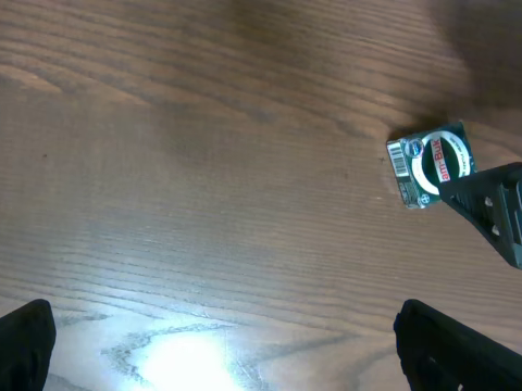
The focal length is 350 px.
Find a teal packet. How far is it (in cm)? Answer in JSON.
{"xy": [432, 159], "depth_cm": 30.8}
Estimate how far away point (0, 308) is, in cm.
28.9
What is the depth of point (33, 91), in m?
0.293
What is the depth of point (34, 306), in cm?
9.1
